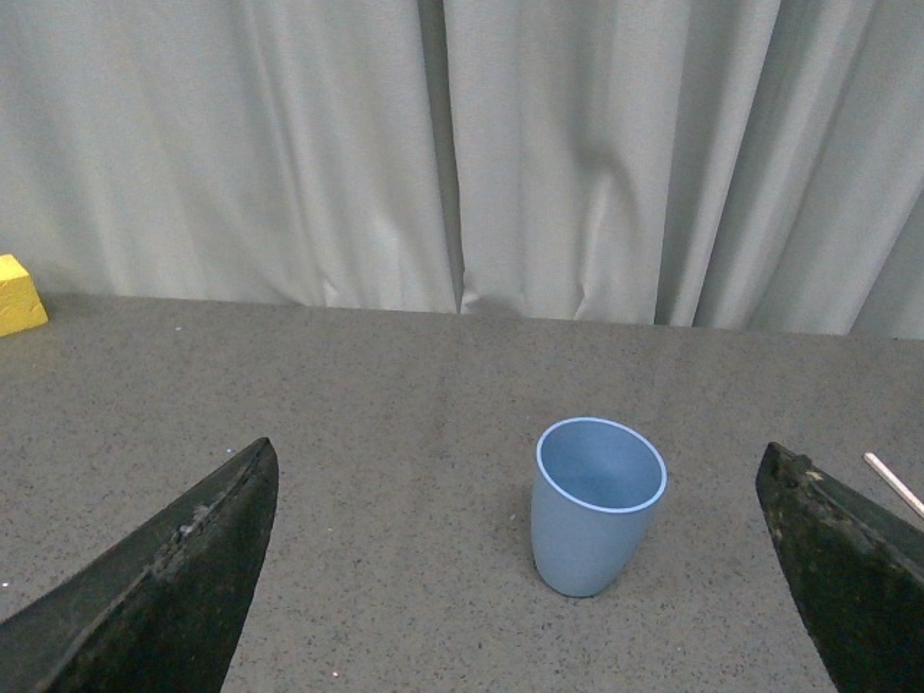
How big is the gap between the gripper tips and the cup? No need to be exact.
31 cm
